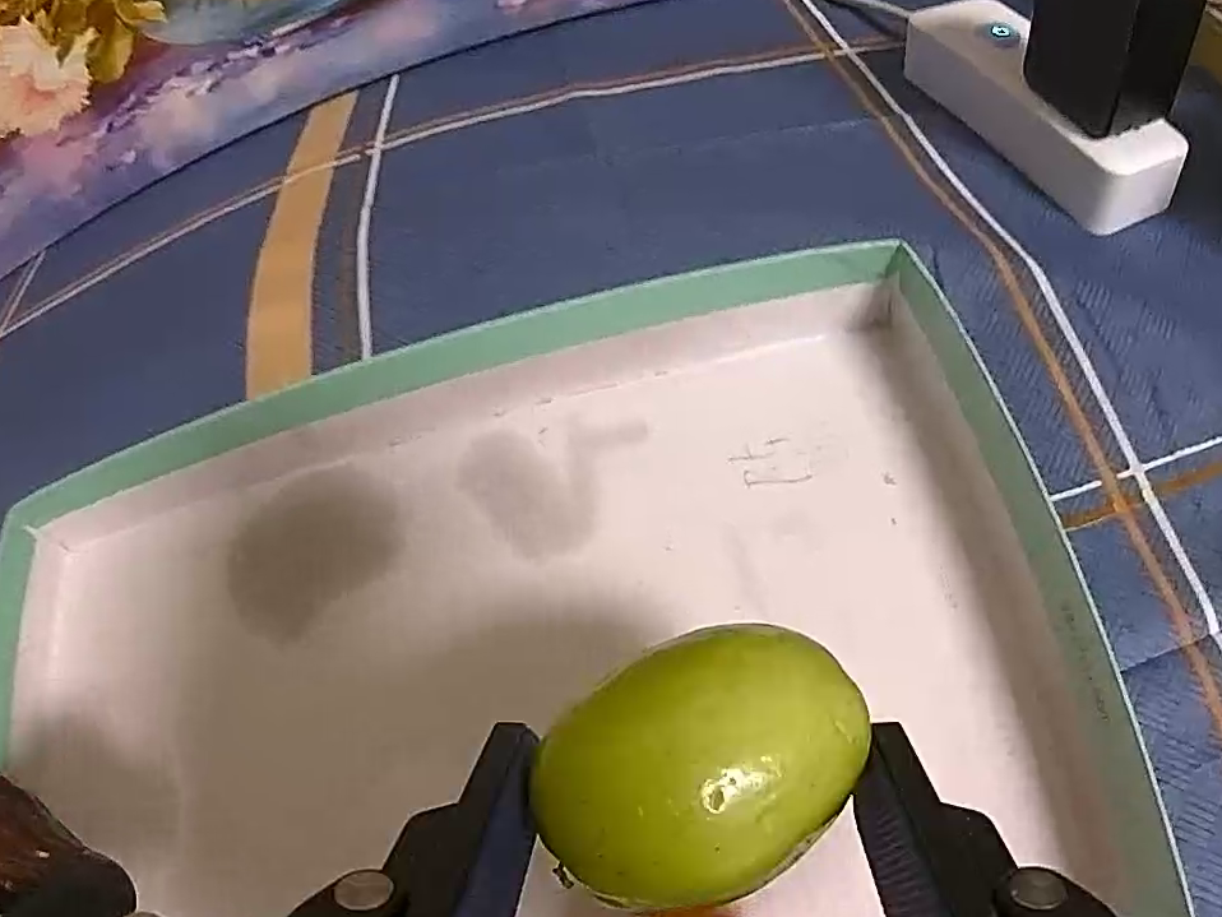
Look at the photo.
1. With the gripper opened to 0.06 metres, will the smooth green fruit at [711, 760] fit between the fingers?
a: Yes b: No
a
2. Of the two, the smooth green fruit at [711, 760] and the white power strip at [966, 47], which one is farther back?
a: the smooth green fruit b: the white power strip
b
